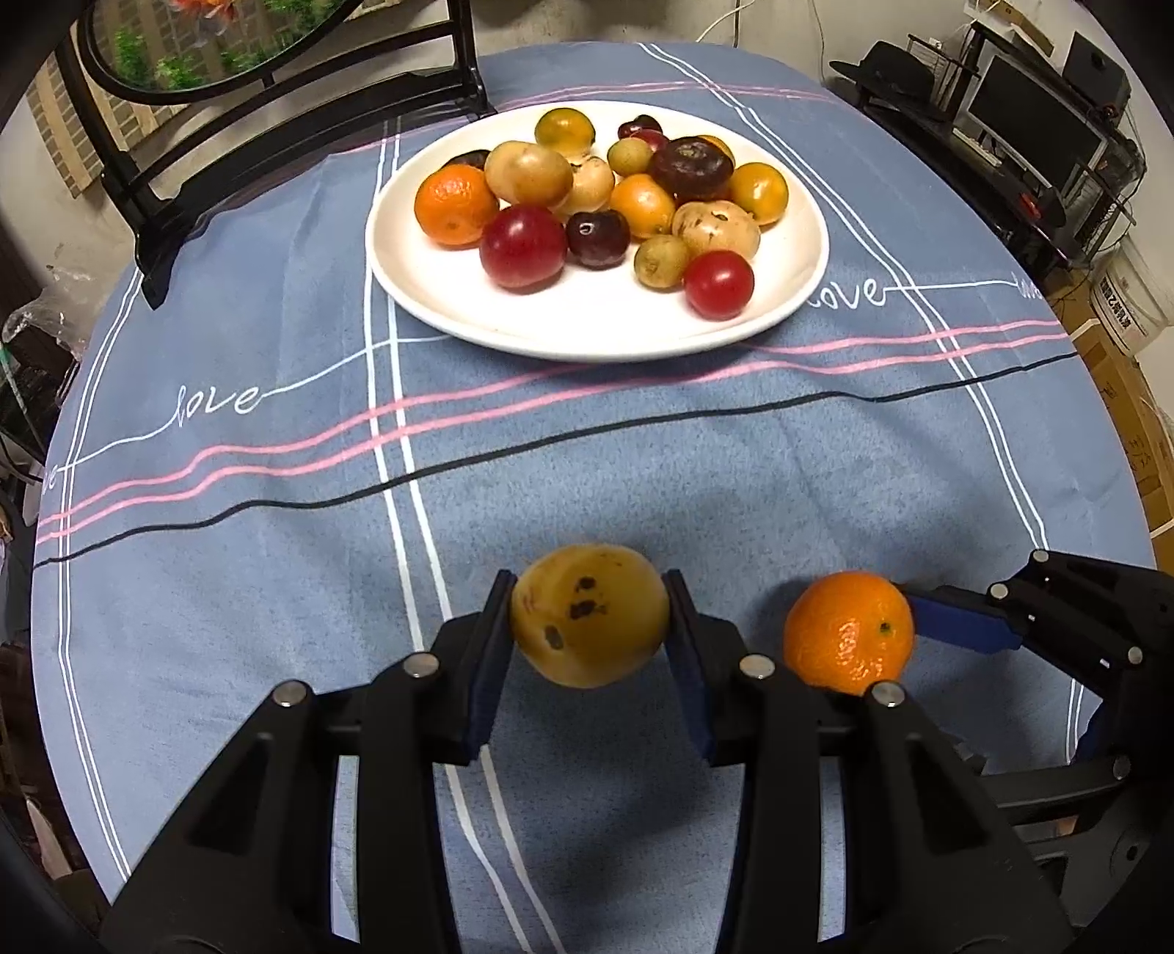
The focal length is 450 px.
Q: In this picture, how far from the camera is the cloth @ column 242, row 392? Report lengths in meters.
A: 0.191 meters
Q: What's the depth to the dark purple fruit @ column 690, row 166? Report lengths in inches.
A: 7.2 inches
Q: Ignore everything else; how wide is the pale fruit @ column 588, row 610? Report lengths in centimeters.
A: 3.7 centimeters
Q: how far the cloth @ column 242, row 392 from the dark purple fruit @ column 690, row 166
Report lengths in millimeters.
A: 263 millimeters
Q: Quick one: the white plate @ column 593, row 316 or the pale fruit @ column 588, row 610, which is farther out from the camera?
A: The white plate
